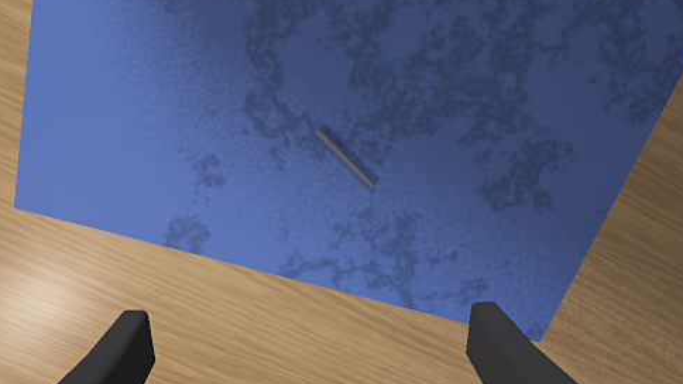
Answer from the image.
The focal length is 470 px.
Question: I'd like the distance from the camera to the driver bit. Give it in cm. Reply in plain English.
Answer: About 40.7 cm.

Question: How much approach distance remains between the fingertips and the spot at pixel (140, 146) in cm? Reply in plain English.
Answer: About 26.9 cm, forward only.

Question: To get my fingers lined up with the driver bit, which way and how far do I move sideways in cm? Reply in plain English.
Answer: 3.3 cm to the right or so.

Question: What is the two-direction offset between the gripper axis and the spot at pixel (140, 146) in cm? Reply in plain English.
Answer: Just 14.4 cm to the left and 1.5 cm up.

